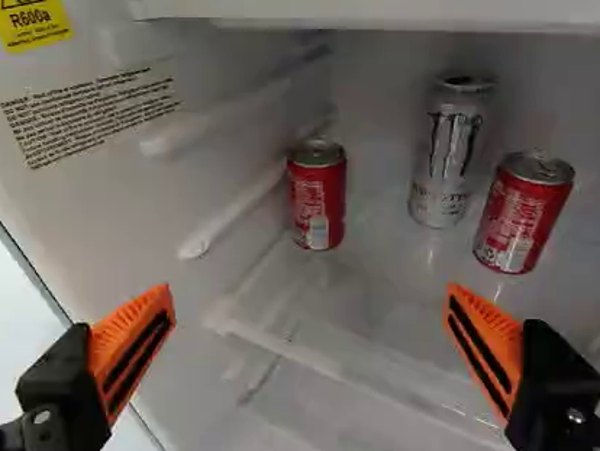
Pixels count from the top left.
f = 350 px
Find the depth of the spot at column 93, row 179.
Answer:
183 millimetres.
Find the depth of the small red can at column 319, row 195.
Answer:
320 millimetres.
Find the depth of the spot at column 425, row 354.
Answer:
442 millimetres.
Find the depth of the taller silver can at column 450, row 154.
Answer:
326 millimetres.
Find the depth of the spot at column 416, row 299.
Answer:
500 millimetres.
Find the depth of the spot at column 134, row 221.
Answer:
211 millimetres.
